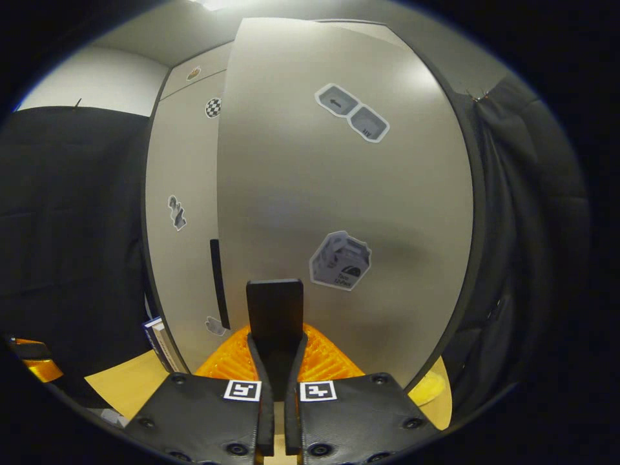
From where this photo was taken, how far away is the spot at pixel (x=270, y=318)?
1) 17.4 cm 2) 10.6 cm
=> 2) 10.6 cm
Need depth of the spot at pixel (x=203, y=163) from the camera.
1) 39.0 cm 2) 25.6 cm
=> 2) 25.6 cm
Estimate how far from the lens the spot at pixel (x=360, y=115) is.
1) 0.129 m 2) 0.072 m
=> 1) 0.129 m
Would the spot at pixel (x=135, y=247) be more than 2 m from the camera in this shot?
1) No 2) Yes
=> 1) No
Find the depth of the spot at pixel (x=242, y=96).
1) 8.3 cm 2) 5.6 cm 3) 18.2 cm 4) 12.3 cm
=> 4) 12.3 cm
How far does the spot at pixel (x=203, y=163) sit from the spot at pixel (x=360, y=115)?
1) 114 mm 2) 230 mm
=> 2) 230 mm
